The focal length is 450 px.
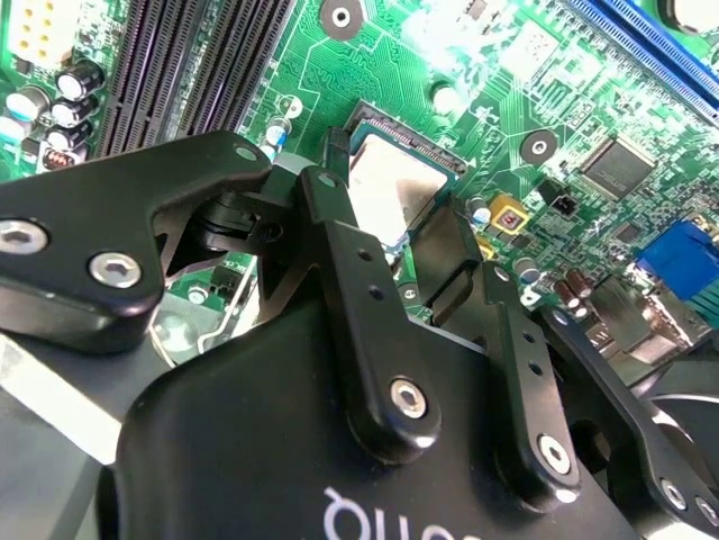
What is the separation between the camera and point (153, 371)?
2.72 inches

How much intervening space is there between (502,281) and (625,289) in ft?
0.269

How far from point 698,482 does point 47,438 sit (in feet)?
0.865

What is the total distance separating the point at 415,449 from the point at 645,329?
135mm

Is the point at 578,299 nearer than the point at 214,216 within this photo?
No

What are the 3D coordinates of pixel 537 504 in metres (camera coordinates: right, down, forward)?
(0.029, 0.038, 0.071)

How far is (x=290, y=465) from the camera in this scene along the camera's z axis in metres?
0.059

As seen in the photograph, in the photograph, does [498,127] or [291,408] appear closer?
[291,408]

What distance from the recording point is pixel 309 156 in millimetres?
148

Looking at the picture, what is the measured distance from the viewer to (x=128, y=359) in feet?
0.225

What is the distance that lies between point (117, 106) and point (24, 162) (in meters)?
0.046

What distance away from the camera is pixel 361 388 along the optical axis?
0.067 meters

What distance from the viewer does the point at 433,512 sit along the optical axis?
6.3 cm

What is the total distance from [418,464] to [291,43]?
0.372 ft

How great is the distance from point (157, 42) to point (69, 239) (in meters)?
0.079

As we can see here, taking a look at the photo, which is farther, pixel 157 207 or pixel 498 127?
pixel 498 127

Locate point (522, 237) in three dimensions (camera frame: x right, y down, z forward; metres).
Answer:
(0.063, -0.012, 0.170)

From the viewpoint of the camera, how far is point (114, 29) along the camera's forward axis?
122 millimetres

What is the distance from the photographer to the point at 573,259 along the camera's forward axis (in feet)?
0.581

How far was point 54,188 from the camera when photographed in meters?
0.072

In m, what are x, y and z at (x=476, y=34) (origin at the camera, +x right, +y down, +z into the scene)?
(0.034, -0.066, 0.125)

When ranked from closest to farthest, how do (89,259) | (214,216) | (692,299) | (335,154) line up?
(89,259) → (214,216) → (335,154) → (692,299)

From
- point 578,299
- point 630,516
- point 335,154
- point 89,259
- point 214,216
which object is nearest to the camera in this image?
point 89,259
